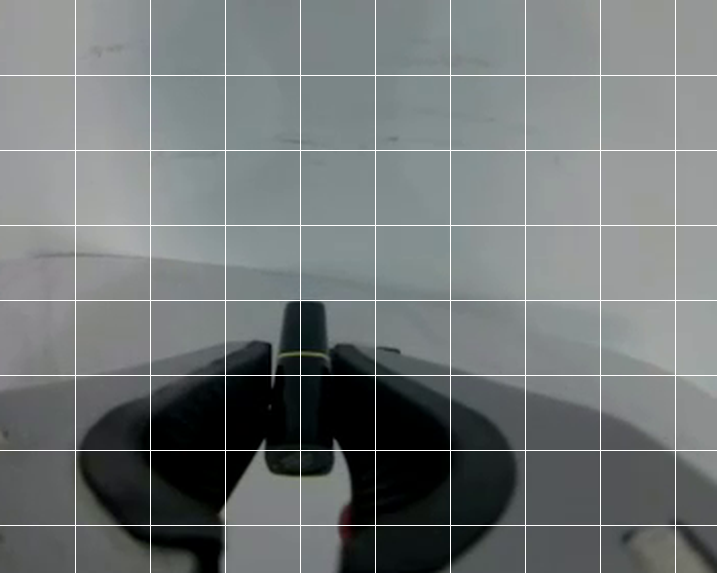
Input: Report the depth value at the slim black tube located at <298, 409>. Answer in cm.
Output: 11 centimetres
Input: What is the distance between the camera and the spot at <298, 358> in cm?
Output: 12 centimetres
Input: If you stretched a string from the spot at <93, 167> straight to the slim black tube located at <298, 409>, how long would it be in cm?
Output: 48 centimetres
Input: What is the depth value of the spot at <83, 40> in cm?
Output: 22 centimetres
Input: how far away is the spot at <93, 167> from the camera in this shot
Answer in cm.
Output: 33 centimetres
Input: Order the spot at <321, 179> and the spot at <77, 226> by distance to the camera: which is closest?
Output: the spot at <321, 179>
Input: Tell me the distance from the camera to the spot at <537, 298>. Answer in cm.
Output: 42 centimetres
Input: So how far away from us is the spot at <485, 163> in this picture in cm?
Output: 32 centimetres
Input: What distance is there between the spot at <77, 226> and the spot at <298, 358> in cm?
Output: 54 centimetres
